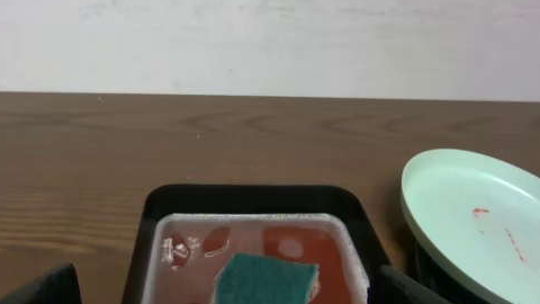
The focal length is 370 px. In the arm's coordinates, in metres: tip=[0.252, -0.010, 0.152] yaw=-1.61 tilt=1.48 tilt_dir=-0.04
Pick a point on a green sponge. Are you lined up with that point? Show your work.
Green sponge: at (264, 301)
Spot straight below the gripper: below the picture
Offset right in the picture: about 0.031 m
Offset up in the picture: about 0.092 m
Picture right, in the arm's axes = (cos(yaw), sin(yaw)) = (cos(-1.61), sin(-1.61)) = (-0.039, -0.999)
Picture up, in the arm's axes = (-sin(yaw), cos(yaw)) = (0.999, -0.039)
Move = offset right * picture right + offset up * picture up = 0.031 * (-0.039, -0.999) + 0.092 * (0.999, -0.039) = (0.091, -0.035) m
Target = tip + move = (0.252, -0.010) + (0.091, -0.035) = (0.343, -0.045) m
Distance to move = sqrt(0.091^2 + (-0.035)^2) = 0.097 m
Lined up (within 0.02 m)? 0.097 >= 0.02, so no
